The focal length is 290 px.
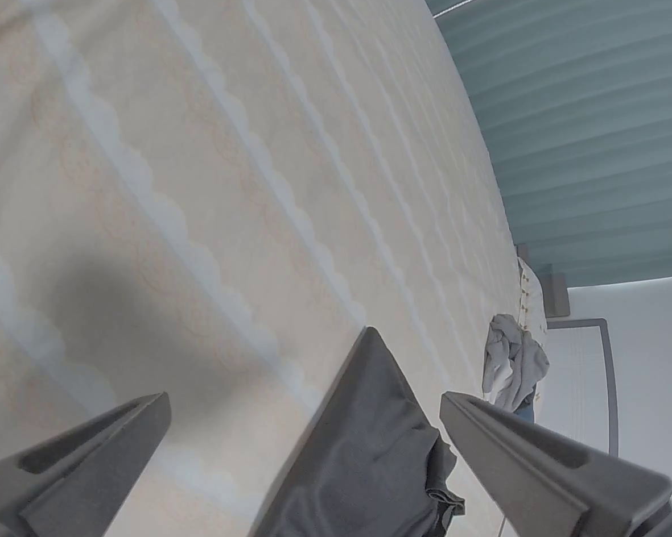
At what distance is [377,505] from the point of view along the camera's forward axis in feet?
0.720

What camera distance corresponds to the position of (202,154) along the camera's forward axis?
14.3cm

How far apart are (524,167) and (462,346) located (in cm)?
134.0

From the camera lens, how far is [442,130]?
0.526 meters

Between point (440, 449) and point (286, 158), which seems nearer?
point (286, 158)

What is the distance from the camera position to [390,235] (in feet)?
0.967

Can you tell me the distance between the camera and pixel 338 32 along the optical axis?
0.268m

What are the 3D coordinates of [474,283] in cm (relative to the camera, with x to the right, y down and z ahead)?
(27.2, 3.1, 55.5)

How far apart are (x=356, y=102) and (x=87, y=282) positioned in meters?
0.281

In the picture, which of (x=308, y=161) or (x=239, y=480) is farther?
(x=308, y=161)

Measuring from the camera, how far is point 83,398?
84mm

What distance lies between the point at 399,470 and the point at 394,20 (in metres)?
0.680

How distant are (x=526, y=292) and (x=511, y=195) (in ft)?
1.857

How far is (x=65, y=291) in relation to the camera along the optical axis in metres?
0.085

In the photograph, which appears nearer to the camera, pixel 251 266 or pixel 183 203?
pixel 183 203

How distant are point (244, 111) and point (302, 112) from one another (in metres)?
0.058

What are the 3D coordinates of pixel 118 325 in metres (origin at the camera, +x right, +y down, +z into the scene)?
(-0.089, 0.024, 0.101)

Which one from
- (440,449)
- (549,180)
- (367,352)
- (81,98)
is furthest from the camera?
(549,180)

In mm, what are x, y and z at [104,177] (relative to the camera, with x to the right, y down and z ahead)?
(-100, -40, 101)

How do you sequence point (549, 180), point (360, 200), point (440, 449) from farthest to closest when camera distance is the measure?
point (549, 180), point (440, 449), point (360, 200)

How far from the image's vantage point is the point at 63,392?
0.257 feet

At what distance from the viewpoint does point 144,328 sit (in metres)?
0.110

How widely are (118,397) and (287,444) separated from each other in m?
0.109
